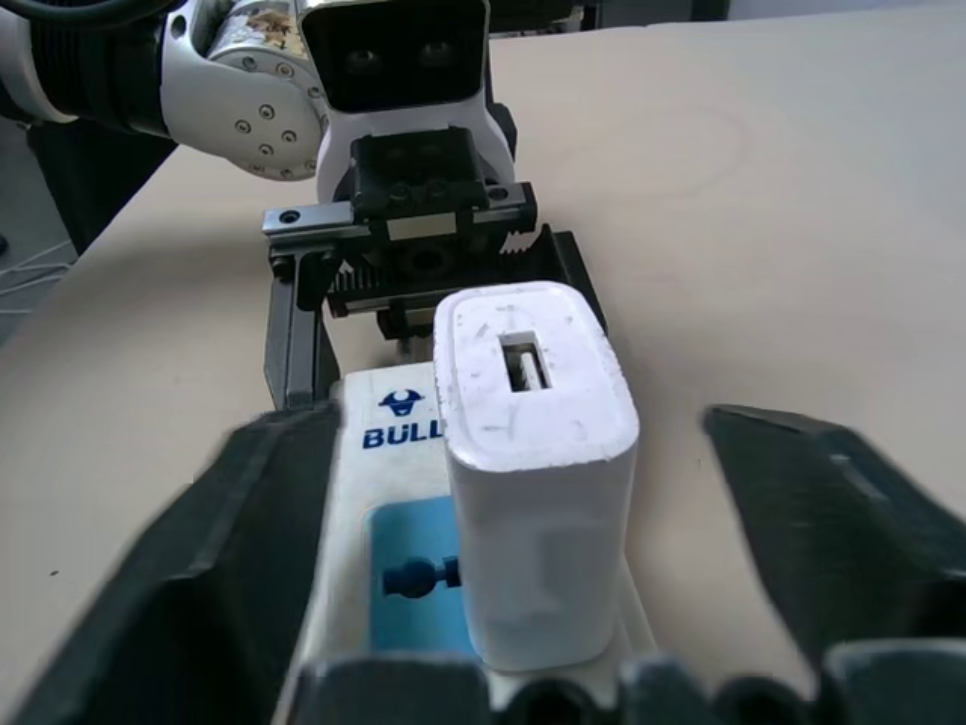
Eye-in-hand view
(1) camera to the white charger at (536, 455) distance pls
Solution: 7.0 centimeters.
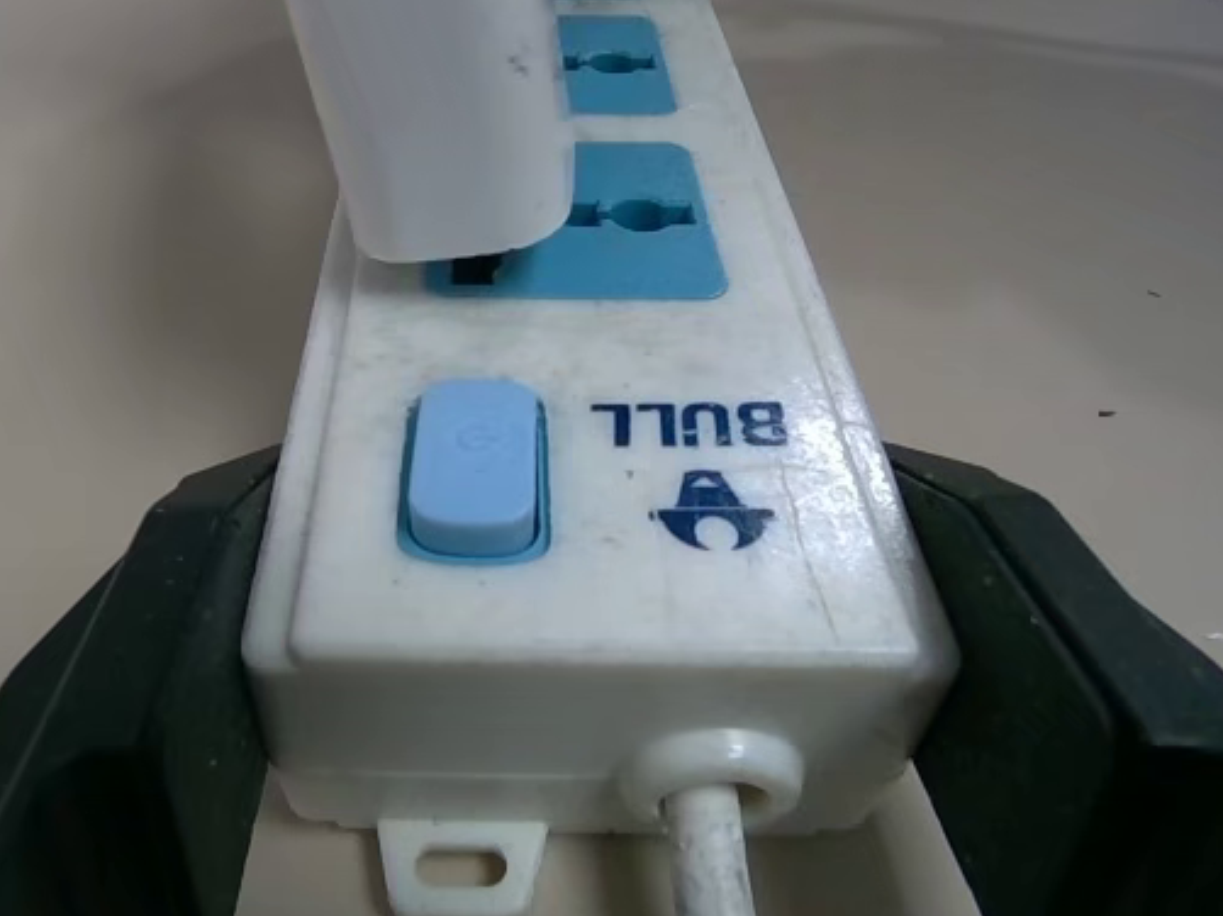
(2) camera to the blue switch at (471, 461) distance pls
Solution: 8.1 centimeters.
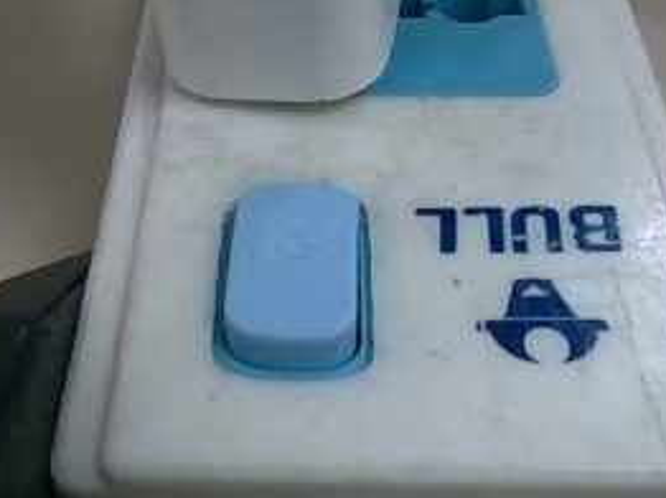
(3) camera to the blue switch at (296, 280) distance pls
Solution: 8.2 centimeters.
